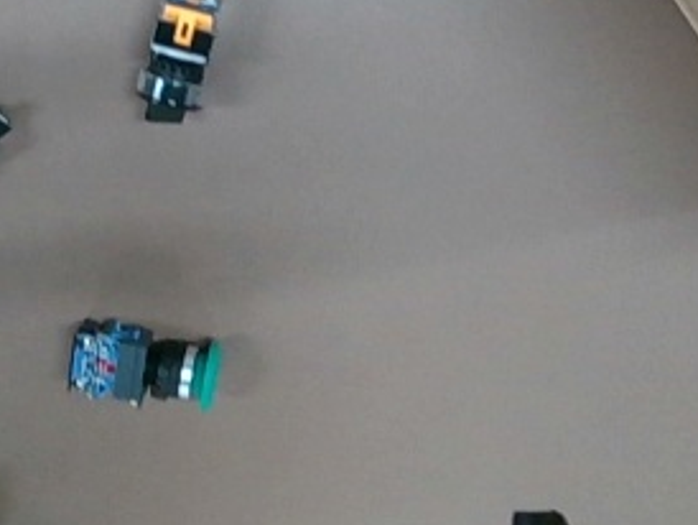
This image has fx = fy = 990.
Distance between the surface at (199,317) and the surface at (220,228) please
In millimetres, please.
distance from the surface at (199,317) to the surface at (220,228) is roughly 52mm

Measure the straight-line distance from the surface at (650,401) to the surface at (187,31). In millimetres, please.
Measured point to point, the surface at (650,401) and the surface at (187,31) are 335mm apart.

How far does the surface at (199,164) lie from the point of view of this shot? In millimetres, please.
Along the camera's viewing axis, the surface at (199,164) is 521mm out.

Depth to the surface at (187,31), please. In millimetres, please.
The surface at (187,31) is at a depth of 467mm.

Looking at this photo, what's the depth of the surface at (199,457)? In millimetres, please.
The distance from the camera to the surface at (199,457) is 573mm.

How much distance separates the camera from the surface at (650,401)? In millimetres, please.
The surface at (650,401) has a depth from the camera of 584mm.

